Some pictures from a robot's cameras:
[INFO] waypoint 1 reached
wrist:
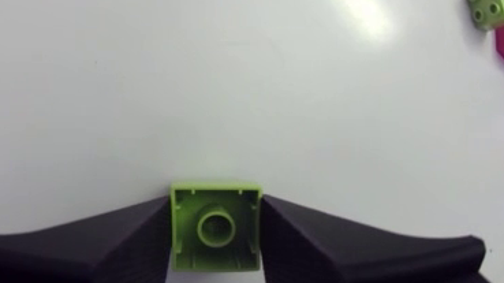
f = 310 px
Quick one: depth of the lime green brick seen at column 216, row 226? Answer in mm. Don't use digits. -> One hundred six millimetres.
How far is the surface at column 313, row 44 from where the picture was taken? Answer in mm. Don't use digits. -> One hundred forty-two millimetres.
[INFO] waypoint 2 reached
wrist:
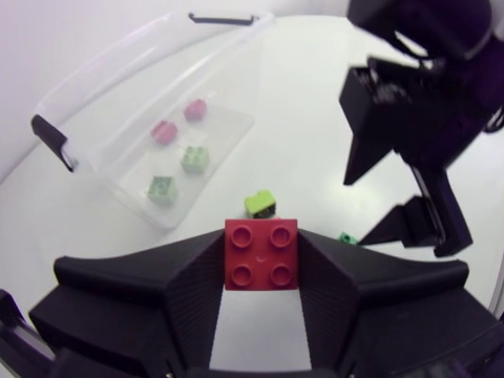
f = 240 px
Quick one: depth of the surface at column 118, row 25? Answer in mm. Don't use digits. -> Four hundred six millimetres.
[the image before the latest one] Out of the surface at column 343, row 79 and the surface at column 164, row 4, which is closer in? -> The surface at column 164, row 4.
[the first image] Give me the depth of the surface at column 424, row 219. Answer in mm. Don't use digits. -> One hundred fifty-eight millimetres.
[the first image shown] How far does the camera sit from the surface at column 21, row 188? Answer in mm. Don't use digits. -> One hundred eight millimetres.
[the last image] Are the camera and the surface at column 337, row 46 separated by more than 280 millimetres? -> Yes.
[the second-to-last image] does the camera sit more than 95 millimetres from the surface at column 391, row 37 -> Yes.
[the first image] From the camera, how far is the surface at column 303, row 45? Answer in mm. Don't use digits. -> One hundred forty-one millimetres.
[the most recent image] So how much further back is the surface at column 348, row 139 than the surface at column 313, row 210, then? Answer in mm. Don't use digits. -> Sixty millimetres.
